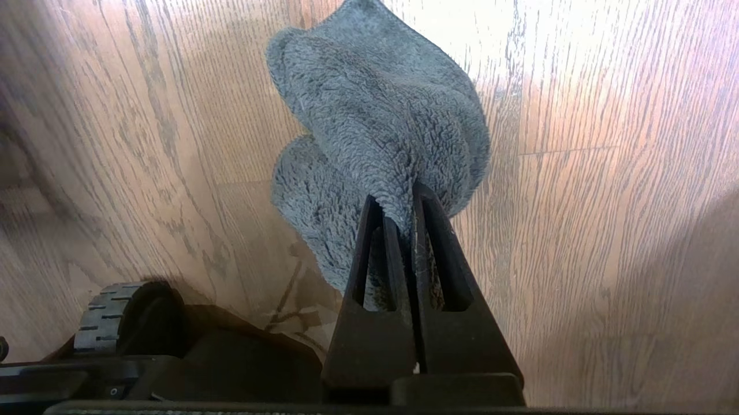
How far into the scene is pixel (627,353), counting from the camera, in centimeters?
Approximately 59.1cm.

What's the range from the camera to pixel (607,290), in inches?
Close to 21.4in.

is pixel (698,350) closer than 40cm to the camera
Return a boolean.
false

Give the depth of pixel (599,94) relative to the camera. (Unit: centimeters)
I'd estimate 43.5cm.

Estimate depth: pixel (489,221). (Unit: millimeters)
Somewhere near 500mm.

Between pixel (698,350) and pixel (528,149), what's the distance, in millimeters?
I'd say 461mm.

